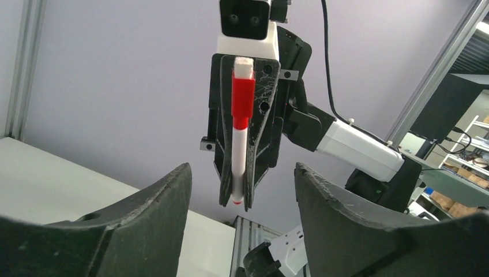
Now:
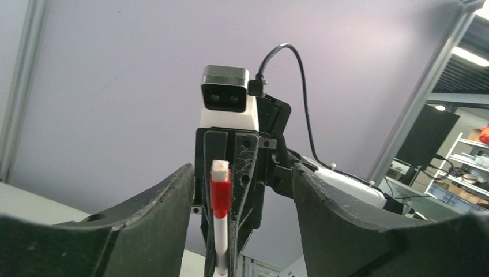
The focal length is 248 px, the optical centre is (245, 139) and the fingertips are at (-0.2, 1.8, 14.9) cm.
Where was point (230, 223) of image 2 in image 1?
[249, 146]
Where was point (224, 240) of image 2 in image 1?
[241, 159]
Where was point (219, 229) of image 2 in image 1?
[238, 145]
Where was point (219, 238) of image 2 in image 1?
[237, 155]
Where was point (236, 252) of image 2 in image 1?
[252, 182]
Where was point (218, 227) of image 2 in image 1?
[236, 142]
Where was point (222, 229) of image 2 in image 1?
[241, 144]
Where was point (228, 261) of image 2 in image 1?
[244, 188]
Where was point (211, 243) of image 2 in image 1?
[227, 165]
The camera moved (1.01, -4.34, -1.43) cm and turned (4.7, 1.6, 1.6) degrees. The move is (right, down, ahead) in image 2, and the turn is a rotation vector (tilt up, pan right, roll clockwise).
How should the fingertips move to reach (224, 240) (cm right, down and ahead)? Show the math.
Same point in image 1: (241, 159)
Lens distortion: small
Corrected for the turn = (241, 159) rotated by (-4.7, -1.6, -1.6) degrees = (235, 180)
Disparity in y = 180 - 240 = -60 px
Pixels from centre = 180 - 139 = 41 px
Depth = (focal length * move down - pixels from centre * move ahead) / disparity = (248 * (-4.34) - 41 * (-1.43)) / (-60) = (-1076.32 - (-58.63)) / (-60) = -1017.69 / (-60) = 17.0 cm
Right of the camera = (x - centre x) * depth / focal length = (224 - 245) * 17.0 / 248 = -1.4 cm
Down from the camera = (y - centre y) * depth / focal length = (240 - 139) * 17.0 / 248 = 6.9 cm
From the fingertips = (right, down, depth) - fingertips = (-1.4, 6.9, 17.0) - (-0.2, 1.8, 14.9) = (-1.2, 5.1, 2.1) cm
Would closing now pinch that exact spot? no
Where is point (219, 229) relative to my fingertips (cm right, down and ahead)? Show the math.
Same point in image 1: (238, 145)
Lens distortion: small
Corrected for the turn = (238, 145) rotated by (-4.7, -1.6, -1.6) degrees = (231, 166)
Disparity in y = 166 - 229 = -63 px
Pixels from centre = 166 - 139 = 27 px
Depth = (focal length * move down - pixels from centre * move ahead) / disparity = (248 * (-4.34) - 27 * (-1.43)) / (-63) = (-1076.32 - (-38.61)) / (-63) = -1037.71 / (-63) = 16.5 cm
Right of the camera = (x - centre x) * depth / focal length = (219 - 245) * 16.5 / 248 = -1.7 cm
Down from the camera = (y - centre y) * depth / focal length = (229 - 139) * 16.5 / 248 = 6.0 cm
From the fingertips = (right, down, depth) - fingertips = (-1.7, 6.0, 16.5) - (-0.2, 1.8, 14.9) = (-1.5, 4.2, 1.6) cm
Would closing now pinch that exact spot? no
